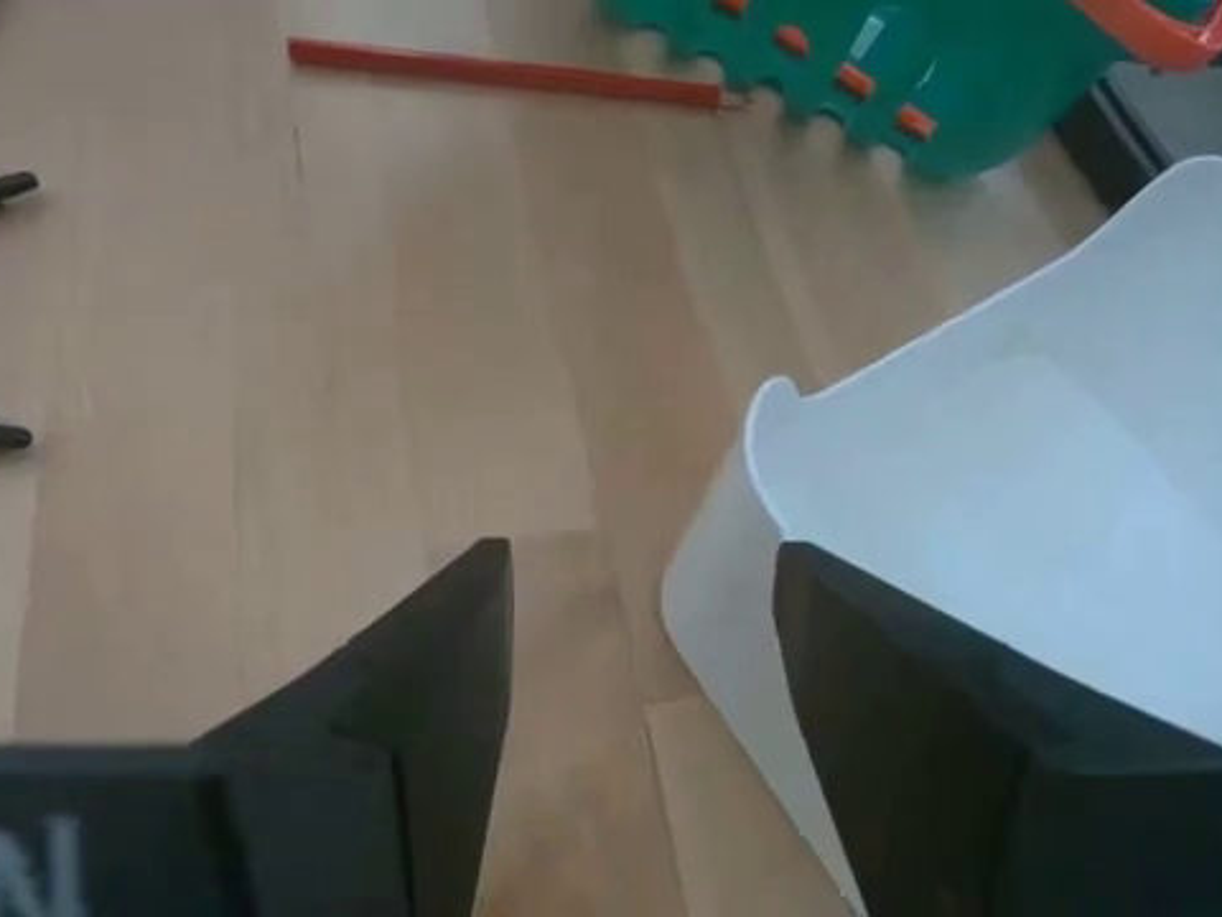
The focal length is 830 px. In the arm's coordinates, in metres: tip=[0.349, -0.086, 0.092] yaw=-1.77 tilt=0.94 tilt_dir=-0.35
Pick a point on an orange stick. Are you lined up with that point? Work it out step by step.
Orange stick: pixel (365, 59)
Where the gripper would land if lowered straight down: (510, 763)
Error right in the image ≈ -0.063 m
Error up in the image ≈ 0.234 m
Image right, in the arm's axes = (cos(yaw), sin(yaw)) = (cos(-1.77), sin(-1.77)) = (-0.198, -0.980)
Image up, in the arm's axes = (-sin(yaw), cos(yaw)) = (0.980, -0.198)
Move = error right × image right + error up × image up = -0.063 × (-0.198, -0.980) + 0.234 × (0.980, -0.198) = (0.242, 0.015) m
Target = tip + move = (0.349, -0.086) + (0.242, 0.015) = (0.591, -0.071) m
Length of the move = √(0.242² + 0.015²) = 0.242 m
Lined up (within 0.02 m)? 0.242 ≥ 0.02, so no
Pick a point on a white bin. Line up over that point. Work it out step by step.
White bin: pixel (1083, 469)
Where the gripper would land if lowered straight down: (510, 763)
Error right in the image ≈ 0.181 m
Error up in the image ≈ 0.097 m
Image right, in the arm's axes = (cos(yaw), sin(yaw)) = (cos(-1.77), sin(-1.77)) = (-0.198, -0.980)
Image up, in the arm's axes = (-sin(yaw), cos(yaw)) = (0.980, -0.198)
Move = error right × image right + error up × image up = 0.181 × (-0.198, -0.980) + 0.097 × (0.980, -0.198) = (0.059, -0.197) m
Target = tip + move = (0.349, -0.086) + (0.059, -0.197) = (0.408, -0.283) m
Length of the move = √(0.059² + (-0.197)²) = 0.206 m
Lined up already (within 0.02 m)? 0.206 ≥ 0.02, so no
